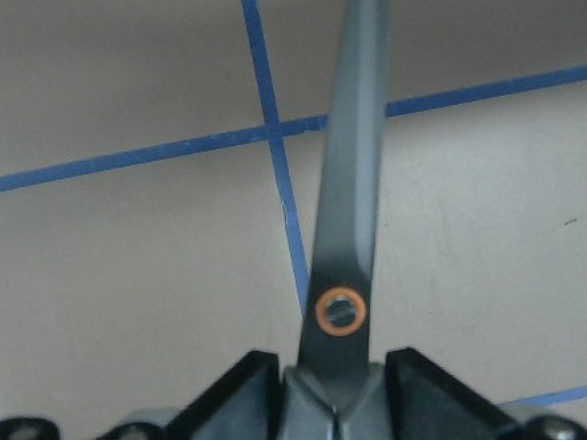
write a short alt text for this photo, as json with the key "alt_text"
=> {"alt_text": "a long grey blade-like strip with an orange ring near its base, over a pale surface crossed by blue lines"}
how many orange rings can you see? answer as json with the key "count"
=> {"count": 1}
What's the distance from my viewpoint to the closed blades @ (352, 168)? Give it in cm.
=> 13.2
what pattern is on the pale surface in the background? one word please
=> grid
